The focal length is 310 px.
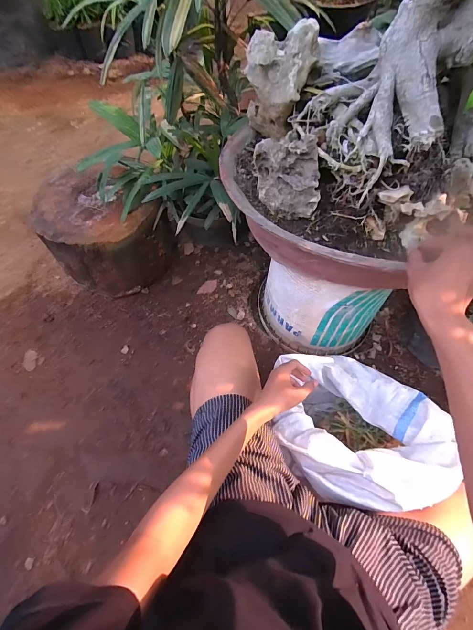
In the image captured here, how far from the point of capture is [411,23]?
344 millimetres

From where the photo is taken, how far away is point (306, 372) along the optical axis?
0.62 m

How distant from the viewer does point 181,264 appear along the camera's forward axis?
1015 millimetres

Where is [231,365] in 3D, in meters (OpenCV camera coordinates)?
(-0.010, 0.102, 0.631)

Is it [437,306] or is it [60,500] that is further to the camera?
[60,500]

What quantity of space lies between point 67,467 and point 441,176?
931mm

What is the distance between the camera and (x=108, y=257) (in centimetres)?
83.0

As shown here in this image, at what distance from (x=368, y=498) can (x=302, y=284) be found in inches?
15.99

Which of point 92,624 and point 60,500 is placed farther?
point 60,500

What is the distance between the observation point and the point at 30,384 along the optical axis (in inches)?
33.69

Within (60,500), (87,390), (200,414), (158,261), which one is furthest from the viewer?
(158,261)

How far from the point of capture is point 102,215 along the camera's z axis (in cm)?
81.1

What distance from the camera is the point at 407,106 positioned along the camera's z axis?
0.36m

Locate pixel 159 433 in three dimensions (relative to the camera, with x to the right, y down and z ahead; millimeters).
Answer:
(-194, 301, 797)

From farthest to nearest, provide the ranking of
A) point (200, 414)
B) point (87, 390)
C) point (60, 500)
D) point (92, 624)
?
point (87, 390) → point (60, 500) → point (200, 414) → point (92, 624)

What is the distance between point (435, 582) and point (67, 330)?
97.9 cm

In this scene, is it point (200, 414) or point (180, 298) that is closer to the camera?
point (200, 414)

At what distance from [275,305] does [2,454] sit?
2.561ft

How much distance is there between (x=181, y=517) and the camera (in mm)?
395

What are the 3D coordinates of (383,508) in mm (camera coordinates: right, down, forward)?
(257, 338, 550)

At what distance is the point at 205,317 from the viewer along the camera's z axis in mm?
930

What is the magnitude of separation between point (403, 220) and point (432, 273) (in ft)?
0.38

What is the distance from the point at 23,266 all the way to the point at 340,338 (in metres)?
1.03
